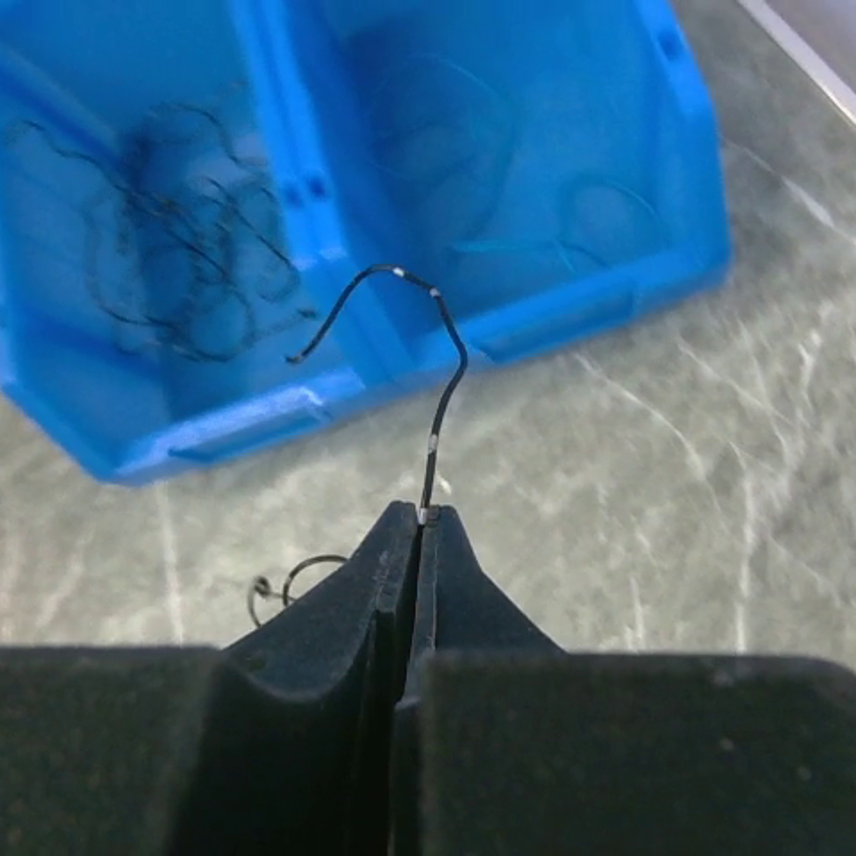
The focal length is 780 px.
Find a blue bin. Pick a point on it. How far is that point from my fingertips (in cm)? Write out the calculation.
Where the fingertips would meet: pixel (420, 522), depth ≈ 14.9 cm
Blue bin: pixel (496, 152), depth ≈ 40.8 cm
Ahead = object depth - fingertip depth = 40.8 - 14.9 = 25.9 cm
Right of the fingertips ≈ 3.0 cm
Down from the fingertips ≈ -16.2 cm
Distance = √(ahead² + right² + down²) = √(25.9² + 3.0² + (-16.2)²) = 30.7 cm
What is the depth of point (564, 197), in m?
0.394
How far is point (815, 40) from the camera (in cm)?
41.3
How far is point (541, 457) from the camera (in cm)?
37.5
